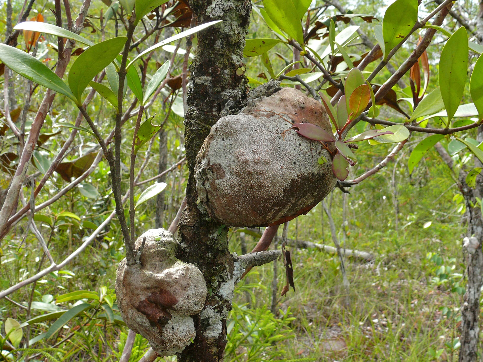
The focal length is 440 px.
- the smaller swollen tuber at pixel column 161, row 294 real width: 133 mm
- width across the green leaf at pixel column 453, row 71: 40 mm
- longest side of the smaller swollen tuber at pixel column 161, row 294: 188 mm
- object width the large swollen tuber at pixel column 264, row 162: 225 mm
- the green leaf at pixel column 453, row 71 span: 140 mm
